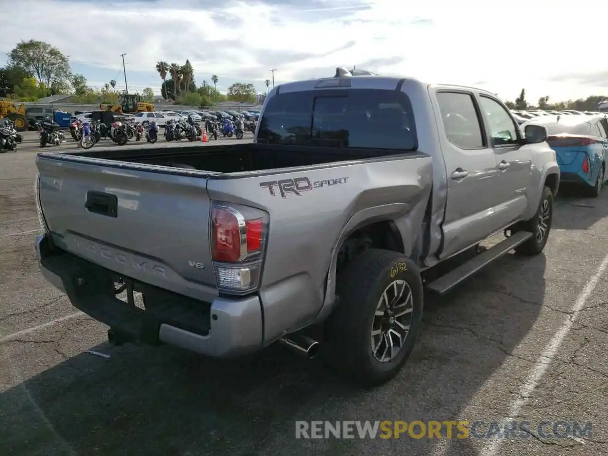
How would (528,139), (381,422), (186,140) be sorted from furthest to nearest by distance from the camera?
1. (186,140)
2. (528,139)
3. (381,422)

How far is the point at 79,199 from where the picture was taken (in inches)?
122

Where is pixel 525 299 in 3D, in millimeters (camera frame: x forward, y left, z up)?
(4895, -2167, -705)

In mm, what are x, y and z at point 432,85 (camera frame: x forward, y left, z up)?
(3982, -1029, 1135)

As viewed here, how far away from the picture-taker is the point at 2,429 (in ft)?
9.60

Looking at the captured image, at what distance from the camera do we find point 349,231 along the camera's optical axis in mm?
3000

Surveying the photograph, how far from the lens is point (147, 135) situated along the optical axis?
25656 millimetres

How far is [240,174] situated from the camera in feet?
7.77

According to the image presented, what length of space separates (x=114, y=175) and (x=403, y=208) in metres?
1.89

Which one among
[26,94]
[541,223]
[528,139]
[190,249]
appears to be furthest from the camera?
[26,94]

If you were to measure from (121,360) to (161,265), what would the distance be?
142 cm

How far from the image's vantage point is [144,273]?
2.81 meters

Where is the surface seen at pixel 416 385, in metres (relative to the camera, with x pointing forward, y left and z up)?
(3.38, -0.76, -1.07)

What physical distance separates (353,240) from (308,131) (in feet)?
4.74

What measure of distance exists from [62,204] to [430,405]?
2.70m

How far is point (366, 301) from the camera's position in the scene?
3.00m

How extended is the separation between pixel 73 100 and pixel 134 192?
284 feet

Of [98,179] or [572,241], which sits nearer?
[98,179]

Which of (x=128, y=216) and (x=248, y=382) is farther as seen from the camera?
(x=248, y=382)

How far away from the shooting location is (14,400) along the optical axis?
3199 millimetres

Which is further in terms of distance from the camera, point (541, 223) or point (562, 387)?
point (541, 223)

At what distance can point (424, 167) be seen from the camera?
143 inches

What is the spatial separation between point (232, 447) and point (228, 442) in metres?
0.05
